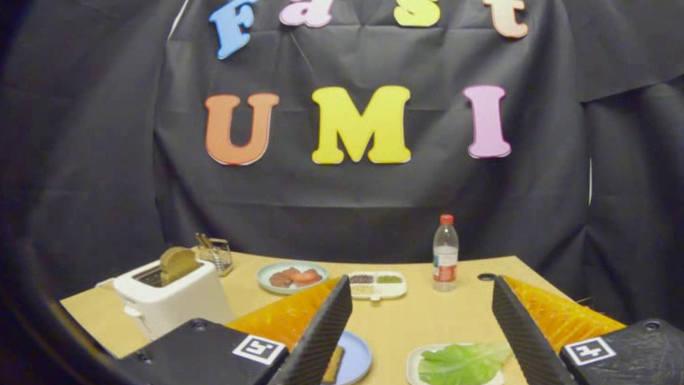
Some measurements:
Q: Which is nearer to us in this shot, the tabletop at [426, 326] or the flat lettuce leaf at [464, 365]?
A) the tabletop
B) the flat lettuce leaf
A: B
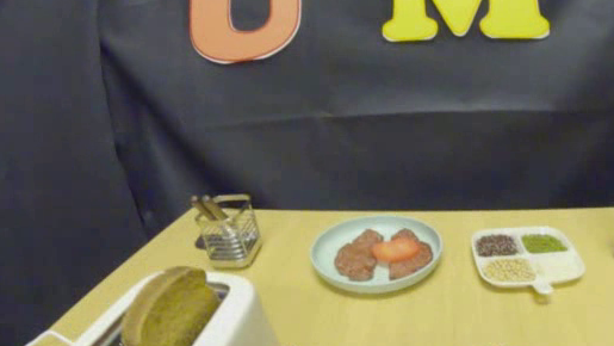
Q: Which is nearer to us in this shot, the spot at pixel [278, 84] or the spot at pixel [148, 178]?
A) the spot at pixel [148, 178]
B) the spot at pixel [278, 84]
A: B
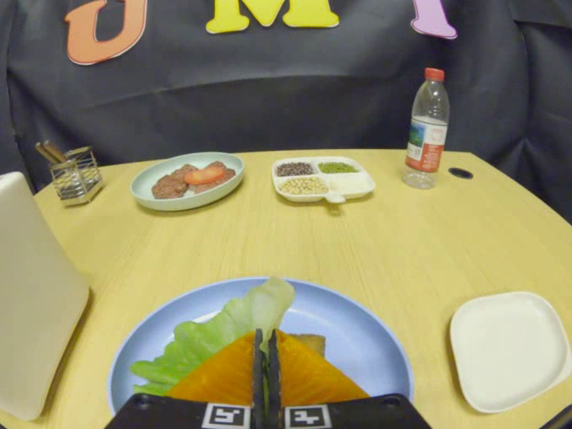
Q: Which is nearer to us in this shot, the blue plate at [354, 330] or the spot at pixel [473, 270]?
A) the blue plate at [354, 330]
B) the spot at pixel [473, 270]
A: A
